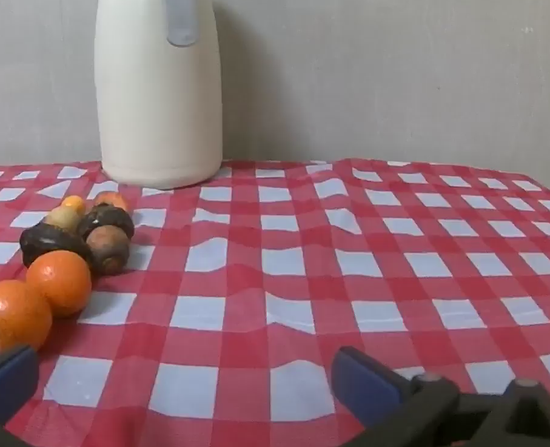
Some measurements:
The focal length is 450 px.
Q1. Looking at this photo, is the point at 543,304 farther from the camera than the point at 68,167?
A1. no

Q2. From the camera, how far is the point at 188,384?
A2. 20.7 centimeters

Q3. Let me know the depth of the point at 205,238.
A3. 34.3 centimeters

Q4. Next: depth of the point at 316,24 minus depth of the red-and-white checked tablecloth at 379,286.
A4. 21.2 centimeters

Q5. Looking at this photo, what's the depth of the point at 368,406?
A5. 10.7 centimeters

Q6. For the log: distance between the red-and-white checked tablecloth at 379,286 and the point at 188,384?
A6. 15.0 centimeters

